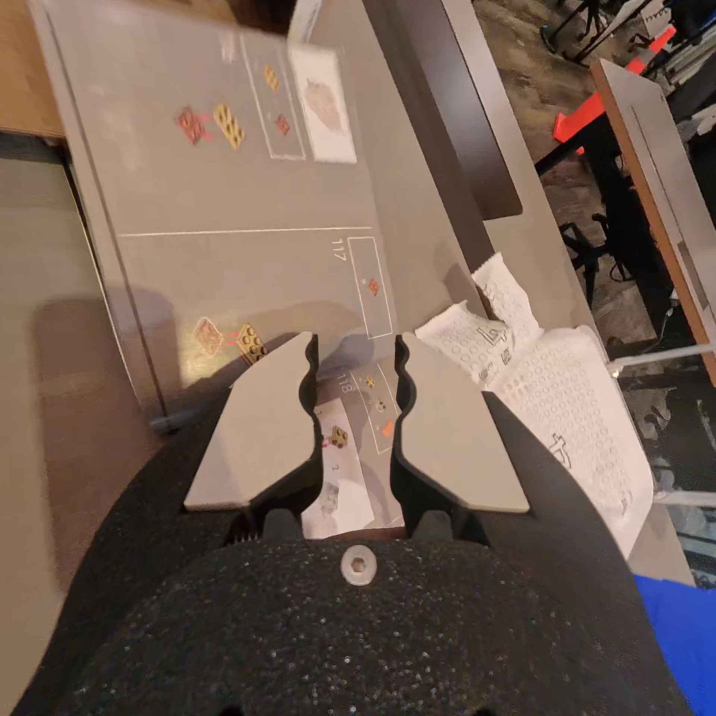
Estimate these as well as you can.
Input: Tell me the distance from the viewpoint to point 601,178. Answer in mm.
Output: It's roughly 1187mm from the lens.
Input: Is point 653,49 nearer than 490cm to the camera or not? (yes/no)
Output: Yes.
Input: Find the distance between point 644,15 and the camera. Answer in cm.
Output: It's roughly 414.5cm from the lens.
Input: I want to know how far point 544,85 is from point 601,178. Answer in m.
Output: About 2.171m apart.
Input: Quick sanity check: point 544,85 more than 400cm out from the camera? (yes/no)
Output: No.
